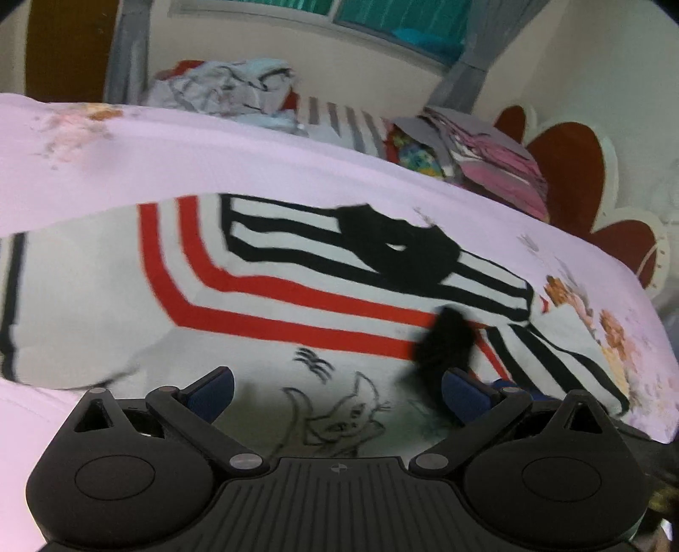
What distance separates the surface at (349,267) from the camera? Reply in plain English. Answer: Around 26.9 cm.
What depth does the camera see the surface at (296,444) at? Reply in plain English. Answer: It's 17.1 cm away.
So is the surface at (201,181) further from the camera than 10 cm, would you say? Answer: Yep.
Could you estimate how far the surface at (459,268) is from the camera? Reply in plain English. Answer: The surface at (459,268) sits about 33.3 cm away.
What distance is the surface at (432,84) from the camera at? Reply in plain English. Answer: Depth: 145.5 cm.
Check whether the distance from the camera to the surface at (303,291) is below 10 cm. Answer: Nope.
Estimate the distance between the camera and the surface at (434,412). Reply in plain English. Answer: Looks like 21.2 cm.
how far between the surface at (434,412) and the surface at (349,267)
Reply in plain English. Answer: Roughly 13.7 cm.
